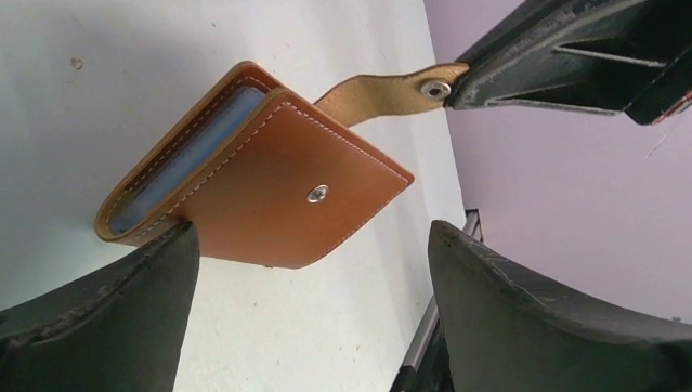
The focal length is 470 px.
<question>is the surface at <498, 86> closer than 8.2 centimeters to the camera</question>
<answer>No.</answer>
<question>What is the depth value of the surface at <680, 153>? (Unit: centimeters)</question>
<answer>60.0</answer>
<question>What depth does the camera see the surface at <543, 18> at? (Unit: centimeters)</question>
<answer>14.6</answer>
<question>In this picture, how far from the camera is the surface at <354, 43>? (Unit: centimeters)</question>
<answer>36.2</answer>
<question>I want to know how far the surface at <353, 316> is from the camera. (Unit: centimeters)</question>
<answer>30.6</answer>
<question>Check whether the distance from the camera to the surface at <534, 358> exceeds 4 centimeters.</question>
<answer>Yes.</answer>
